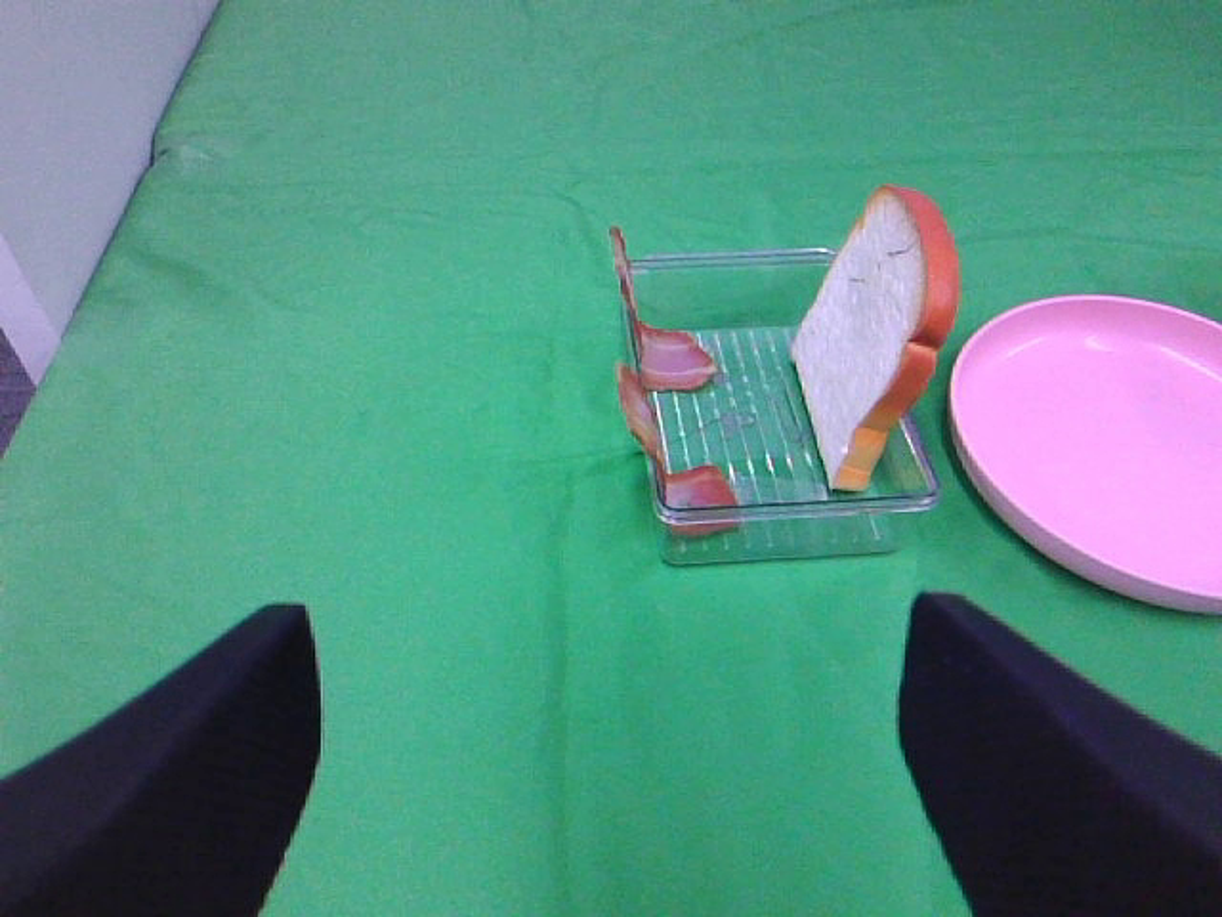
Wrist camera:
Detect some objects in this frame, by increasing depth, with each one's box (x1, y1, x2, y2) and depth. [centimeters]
bread slice: [790, 185, 960, 491], 46.8 cm
pink oval plate: [949, 294, 1222, 613], 52.8 cm
clear plastic tray: [630, 248, 938, 564], 53.0 cm

